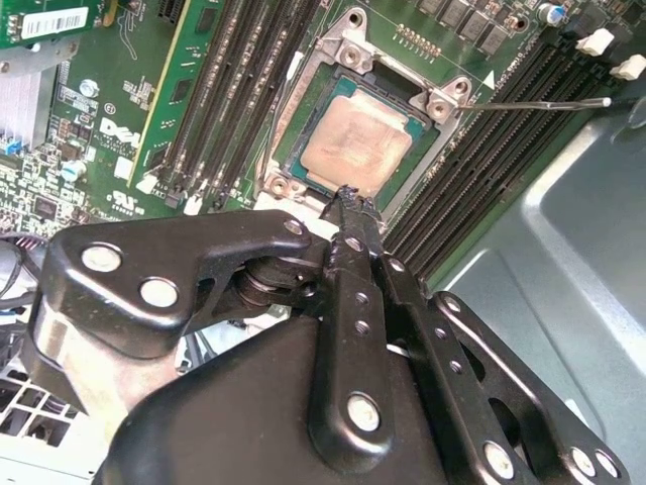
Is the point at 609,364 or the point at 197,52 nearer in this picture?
the point at 609,364

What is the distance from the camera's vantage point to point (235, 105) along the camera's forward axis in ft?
0.605

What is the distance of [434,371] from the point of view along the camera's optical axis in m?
0.081

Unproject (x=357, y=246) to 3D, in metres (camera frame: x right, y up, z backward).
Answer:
(0.011, -0.002, -0.126)

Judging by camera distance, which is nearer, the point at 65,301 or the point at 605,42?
the point at 65,301

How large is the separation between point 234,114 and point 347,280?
12.3 cm

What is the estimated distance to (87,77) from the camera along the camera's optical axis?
18.0 cm

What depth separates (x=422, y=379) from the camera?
0.084 meters

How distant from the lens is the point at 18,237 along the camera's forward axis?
0.228 m

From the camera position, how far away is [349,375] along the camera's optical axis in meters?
0.067

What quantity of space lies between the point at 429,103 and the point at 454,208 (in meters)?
0.060

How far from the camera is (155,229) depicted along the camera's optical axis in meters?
0.081

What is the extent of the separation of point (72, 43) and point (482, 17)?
0.159 metres

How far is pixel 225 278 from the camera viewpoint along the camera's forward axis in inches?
3.78

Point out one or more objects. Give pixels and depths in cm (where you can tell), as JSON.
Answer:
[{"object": "thin metal lever", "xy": [537, 105]}, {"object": "cpu", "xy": [352, 146], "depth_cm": 18.8}]

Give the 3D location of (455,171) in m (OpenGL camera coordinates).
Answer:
(0.067, 0.034, -0.198)

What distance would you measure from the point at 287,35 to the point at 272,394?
0.500ft

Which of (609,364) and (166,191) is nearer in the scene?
(609,364)
